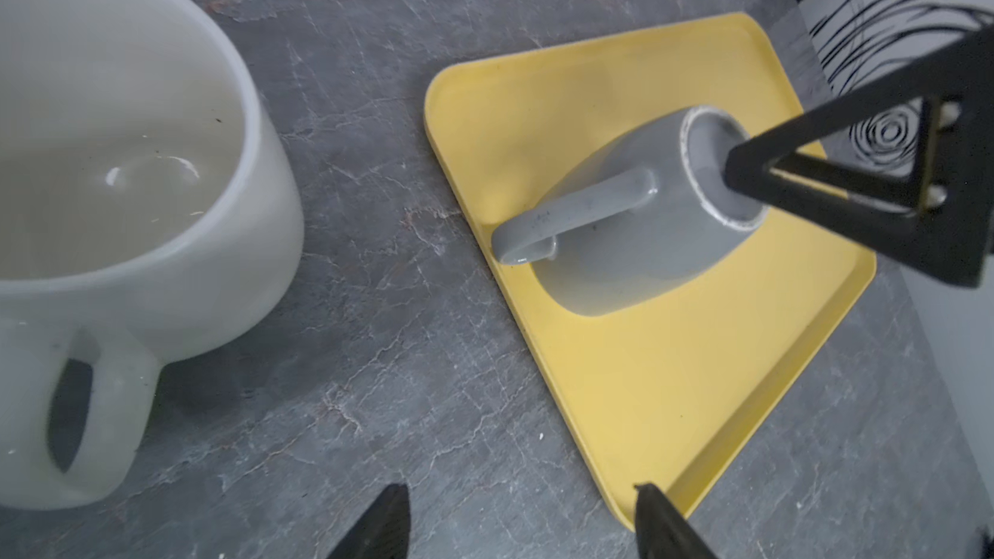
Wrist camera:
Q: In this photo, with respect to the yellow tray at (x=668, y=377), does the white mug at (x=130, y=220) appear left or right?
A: Left
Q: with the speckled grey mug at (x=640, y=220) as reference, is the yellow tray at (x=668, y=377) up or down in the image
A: Down
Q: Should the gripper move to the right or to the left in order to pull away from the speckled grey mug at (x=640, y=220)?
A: Left
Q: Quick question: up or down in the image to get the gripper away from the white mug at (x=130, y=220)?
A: Down
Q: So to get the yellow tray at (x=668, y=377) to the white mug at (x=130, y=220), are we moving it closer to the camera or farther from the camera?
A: Closer
